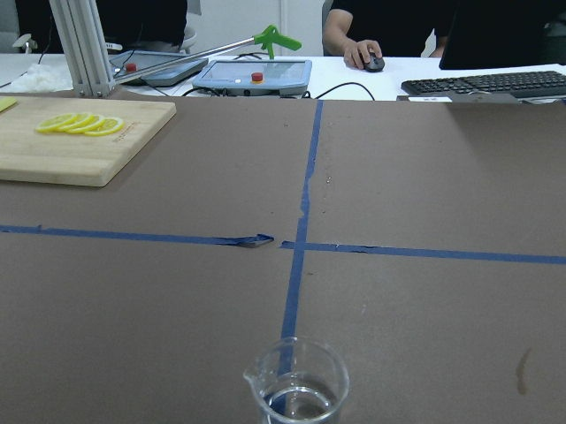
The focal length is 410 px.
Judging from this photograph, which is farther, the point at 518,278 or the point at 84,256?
the point at 84,256

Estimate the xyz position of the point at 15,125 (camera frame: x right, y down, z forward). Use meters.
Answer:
(-0.389, -0.123, 0.590)

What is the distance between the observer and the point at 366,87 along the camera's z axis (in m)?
1.064

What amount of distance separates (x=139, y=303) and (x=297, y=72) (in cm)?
89.2

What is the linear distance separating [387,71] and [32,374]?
45.21 inches

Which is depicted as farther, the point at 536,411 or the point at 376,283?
the point at 376,283

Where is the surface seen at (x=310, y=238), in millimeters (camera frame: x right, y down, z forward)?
(26, 28, 398)

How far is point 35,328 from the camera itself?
0.312m

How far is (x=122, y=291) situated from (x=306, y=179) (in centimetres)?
24.3

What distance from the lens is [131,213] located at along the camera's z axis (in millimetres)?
438

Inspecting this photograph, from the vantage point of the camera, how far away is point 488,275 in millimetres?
353

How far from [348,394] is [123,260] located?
0.232 m

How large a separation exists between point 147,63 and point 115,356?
106.5 centimetres

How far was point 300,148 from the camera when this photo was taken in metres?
0.558

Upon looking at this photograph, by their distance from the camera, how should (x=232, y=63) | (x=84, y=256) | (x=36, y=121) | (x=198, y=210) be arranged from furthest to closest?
(x=232, y=63) > (x=36, y=121) > (x=198, y=210) > (x=84, y=256)

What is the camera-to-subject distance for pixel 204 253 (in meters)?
0.383

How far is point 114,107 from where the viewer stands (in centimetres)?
64.4

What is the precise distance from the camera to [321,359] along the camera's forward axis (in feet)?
0.942

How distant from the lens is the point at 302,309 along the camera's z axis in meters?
0.324

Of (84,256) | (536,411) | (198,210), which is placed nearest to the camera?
(536,411)

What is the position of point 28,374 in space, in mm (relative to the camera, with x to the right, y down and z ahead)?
(-175, 113, 280)

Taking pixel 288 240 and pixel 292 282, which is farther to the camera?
pixel 288 240

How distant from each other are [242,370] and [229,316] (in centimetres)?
5.0
